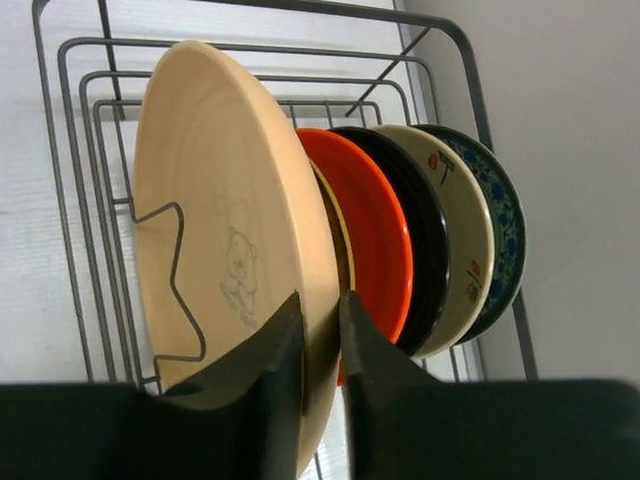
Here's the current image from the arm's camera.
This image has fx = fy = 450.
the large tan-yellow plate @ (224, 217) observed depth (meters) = 0.196
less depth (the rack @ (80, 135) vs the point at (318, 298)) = point at (318, 298)
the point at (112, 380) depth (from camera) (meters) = 0.280
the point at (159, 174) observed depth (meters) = 0.241
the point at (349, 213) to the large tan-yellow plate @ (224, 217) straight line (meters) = 0.063
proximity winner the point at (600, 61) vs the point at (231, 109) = point at (231, 109)
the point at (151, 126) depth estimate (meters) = 0.228
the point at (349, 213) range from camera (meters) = 0.226
